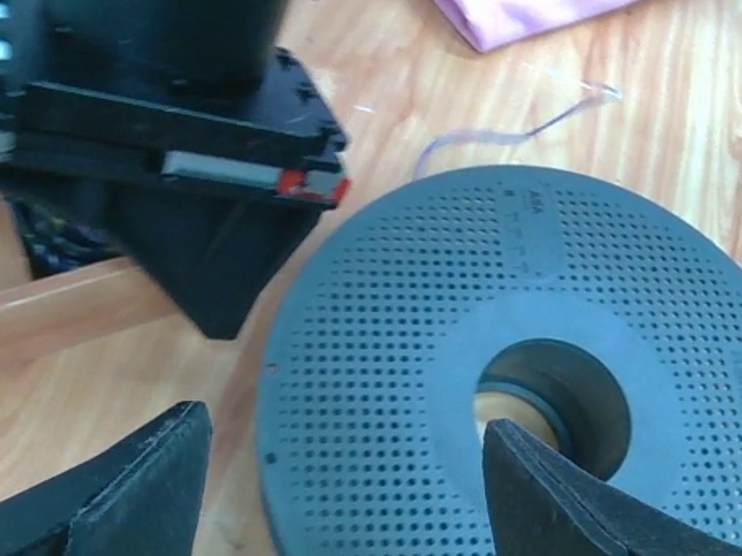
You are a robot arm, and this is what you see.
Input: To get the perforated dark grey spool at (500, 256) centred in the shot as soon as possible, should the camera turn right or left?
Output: right
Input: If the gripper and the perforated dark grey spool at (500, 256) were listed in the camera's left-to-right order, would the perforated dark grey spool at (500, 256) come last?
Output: yes
